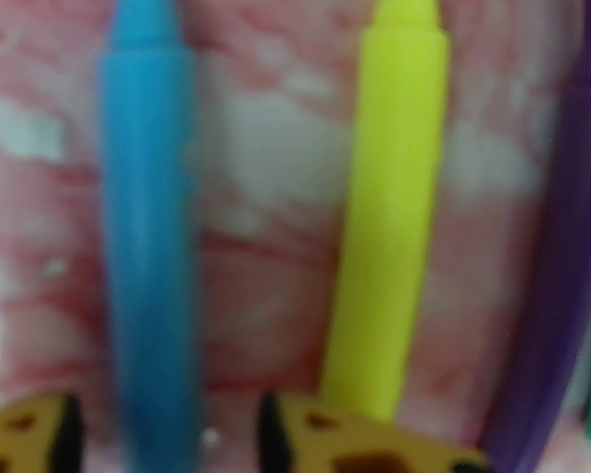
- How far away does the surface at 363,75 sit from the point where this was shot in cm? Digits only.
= 9
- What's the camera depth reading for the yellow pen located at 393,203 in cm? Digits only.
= 9
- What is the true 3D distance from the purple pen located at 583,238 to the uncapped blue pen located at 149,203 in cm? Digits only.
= 8
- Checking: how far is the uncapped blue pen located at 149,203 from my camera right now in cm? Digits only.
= 8
